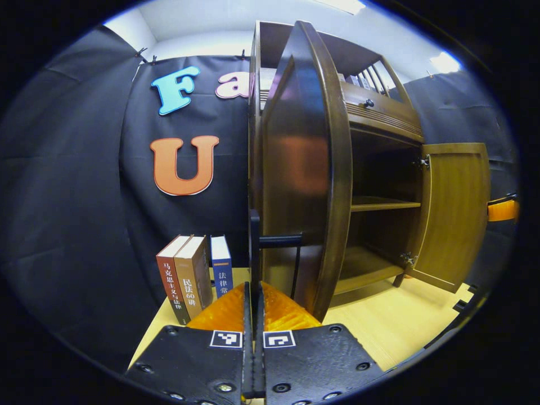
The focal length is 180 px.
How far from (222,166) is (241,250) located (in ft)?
1.49

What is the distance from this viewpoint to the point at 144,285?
0.68 m

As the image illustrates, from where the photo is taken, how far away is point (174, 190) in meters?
0.71

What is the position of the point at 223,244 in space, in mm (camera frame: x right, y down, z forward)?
(-109, 113, 406)

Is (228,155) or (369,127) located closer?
(369,127)

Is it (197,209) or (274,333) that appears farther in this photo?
(197,209)

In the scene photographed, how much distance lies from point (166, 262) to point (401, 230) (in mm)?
746

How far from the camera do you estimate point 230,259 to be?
32.9cm

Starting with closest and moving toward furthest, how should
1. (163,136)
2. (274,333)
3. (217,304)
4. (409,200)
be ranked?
(274,333) → (217,304) → (409,200) → (163,136)

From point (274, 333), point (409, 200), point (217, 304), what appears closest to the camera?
point (274, 333)

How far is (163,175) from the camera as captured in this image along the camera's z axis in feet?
2.27

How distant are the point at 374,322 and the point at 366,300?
125 millimetres

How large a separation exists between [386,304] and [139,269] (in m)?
1.08

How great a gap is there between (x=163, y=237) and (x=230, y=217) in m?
0.35

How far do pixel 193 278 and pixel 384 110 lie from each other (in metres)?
0.68

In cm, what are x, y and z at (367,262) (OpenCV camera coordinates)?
(38.6, 26.3, 59.8)

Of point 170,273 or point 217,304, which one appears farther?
point 170,273

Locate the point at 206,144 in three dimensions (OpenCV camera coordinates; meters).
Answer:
(-0.278, -0.297, 0.728)

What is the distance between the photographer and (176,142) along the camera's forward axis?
0.69m

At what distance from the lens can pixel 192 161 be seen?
2.371 ft

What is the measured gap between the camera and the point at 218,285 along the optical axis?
0.33 m

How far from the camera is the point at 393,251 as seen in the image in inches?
22.33

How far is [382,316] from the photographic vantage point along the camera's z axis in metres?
0.36
